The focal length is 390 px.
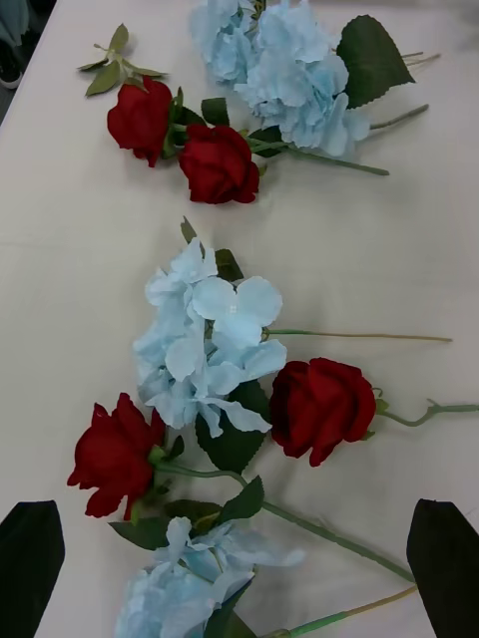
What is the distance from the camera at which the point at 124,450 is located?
0.28 m

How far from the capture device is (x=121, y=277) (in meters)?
0.41

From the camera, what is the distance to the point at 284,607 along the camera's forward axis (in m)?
0.30

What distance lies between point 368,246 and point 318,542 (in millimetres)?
281

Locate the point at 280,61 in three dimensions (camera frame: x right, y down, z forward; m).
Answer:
(0.042, -0.253, 0.379)

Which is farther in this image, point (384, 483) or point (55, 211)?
point (55, 211)

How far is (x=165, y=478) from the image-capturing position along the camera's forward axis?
335 millimetres

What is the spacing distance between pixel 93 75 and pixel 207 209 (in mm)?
274

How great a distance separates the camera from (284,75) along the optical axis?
38.3 cm

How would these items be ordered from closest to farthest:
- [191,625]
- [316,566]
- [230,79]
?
[191,625]
[316,566]
[230,79]

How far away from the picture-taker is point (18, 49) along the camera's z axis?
1.53m

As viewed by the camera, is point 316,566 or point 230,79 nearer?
point 316,566

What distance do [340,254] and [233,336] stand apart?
19.4cm

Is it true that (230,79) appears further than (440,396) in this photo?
Yes

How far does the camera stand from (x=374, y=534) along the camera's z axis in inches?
12.25

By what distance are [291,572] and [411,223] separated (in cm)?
34.9

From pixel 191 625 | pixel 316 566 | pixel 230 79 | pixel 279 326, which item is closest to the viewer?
pixel 191 625

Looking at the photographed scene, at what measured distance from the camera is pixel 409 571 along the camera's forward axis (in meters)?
0.30

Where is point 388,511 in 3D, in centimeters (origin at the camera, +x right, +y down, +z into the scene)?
(12.3, 15.8, 31.7)

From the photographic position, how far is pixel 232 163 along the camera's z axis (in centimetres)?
38.2

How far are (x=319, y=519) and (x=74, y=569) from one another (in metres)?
0.20

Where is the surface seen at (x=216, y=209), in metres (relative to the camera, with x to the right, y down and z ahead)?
(-0.023, -0.120, 0.429)

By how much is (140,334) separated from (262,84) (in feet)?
0.94
